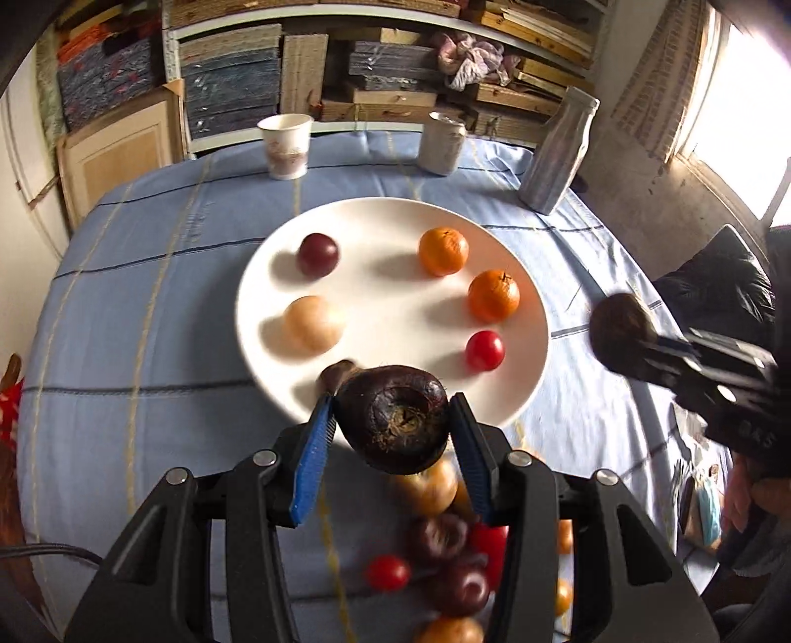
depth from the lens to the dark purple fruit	10.6 cm.
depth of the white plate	30.6 cm.
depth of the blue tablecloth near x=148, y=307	23.0 cm.
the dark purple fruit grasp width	4.2 cm.
